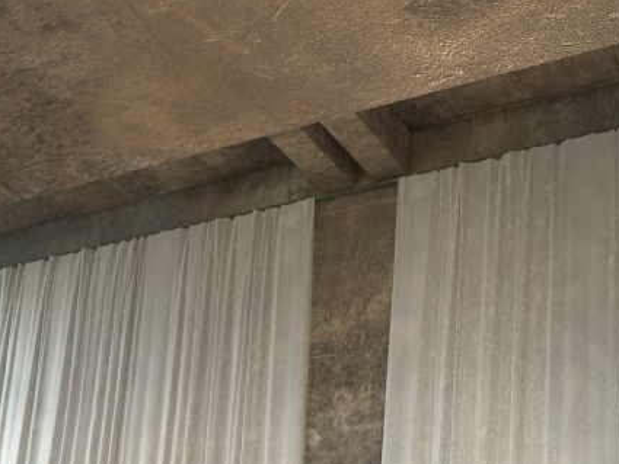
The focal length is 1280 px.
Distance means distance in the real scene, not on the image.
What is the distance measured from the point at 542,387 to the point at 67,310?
671 cm

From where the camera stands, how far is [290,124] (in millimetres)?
5143

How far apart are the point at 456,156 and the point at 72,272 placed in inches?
213

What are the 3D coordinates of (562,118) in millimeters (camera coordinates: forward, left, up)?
(14415, -2729, 1189)

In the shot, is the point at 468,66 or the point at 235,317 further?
the point at 235,317

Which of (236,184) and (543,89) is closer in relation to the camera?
(543,89)

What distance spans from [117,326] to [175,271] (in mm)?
1026

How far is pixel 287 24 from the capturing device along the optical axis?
181 inches

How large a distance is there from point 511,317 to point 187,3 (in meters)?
9.42

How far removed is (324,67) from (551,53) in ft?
2.62

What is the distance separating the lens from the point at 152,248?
16.4 meters

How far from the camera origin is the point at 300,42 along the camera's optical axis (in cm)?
468

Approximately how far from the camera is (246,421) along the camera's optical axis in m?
14.4

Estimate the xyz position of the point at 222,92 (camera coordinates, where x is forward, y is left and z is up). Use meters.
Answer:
(4.98, 0.33, 0.52)

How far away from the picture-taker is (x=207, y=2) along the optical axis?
4512 millimetres

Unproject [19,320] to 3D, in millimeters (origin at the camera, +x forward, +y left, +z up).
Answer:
(17100, 3897, -1176)

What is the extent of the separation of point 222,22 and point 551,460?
8769mm

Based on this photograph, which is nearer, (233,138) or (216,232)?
(233,138)

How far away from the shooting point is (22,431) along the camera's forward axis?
16.1m

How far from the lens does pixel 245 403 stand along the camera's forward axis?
14524mm

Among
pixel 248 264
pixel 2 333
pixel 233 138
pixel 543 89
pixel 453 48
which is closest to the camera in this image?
pixel 453 48

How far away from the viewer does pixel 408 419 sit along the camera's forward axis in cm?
1344

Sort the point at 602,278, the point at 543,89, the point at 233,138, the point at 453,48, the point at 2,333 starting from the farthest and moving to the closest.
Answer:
1. the point at 2,333
2. the point at 543,89
3. the point at 602,278
4. the point at 233,138
5. the point at 453,48
